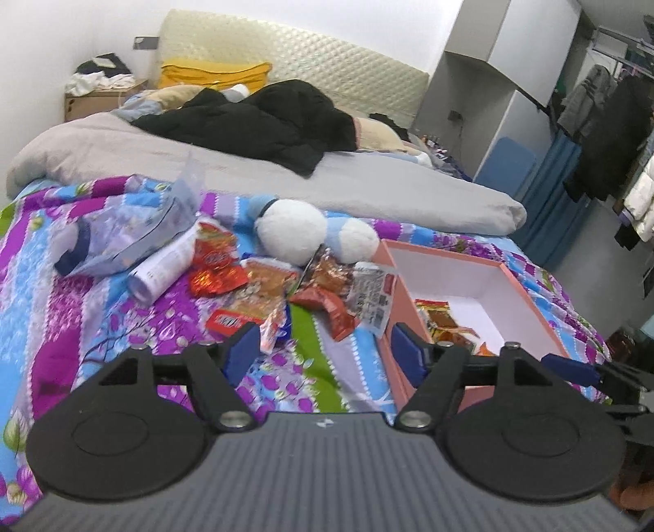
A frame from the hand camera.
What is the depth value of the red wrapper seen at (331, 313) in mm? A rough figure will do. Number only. 478
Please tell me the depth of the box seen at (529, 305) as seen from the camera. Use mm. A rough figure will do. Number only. 538
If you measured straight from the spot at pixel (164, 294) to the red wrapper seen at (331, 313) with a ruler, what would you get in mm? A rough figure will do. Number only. 268
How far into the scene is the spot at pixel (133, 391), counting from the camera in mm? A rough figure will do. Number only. 61
